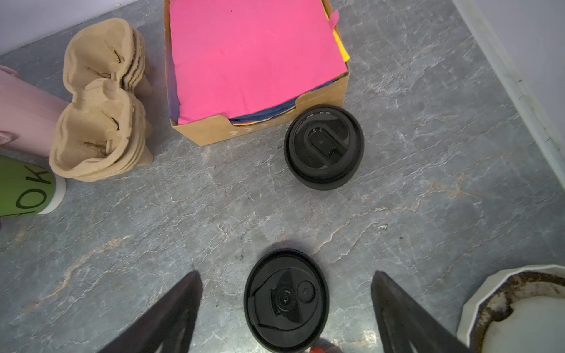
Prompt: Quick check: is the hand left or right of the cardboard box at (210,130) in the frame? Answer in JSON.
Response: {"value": "right"}

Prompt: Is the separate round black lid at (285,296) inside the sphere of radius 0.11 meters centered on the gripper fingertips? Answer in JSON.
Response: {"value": false}

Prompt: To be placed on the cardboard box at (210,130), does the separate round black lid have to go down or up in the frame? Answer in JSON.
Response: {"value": "up"}

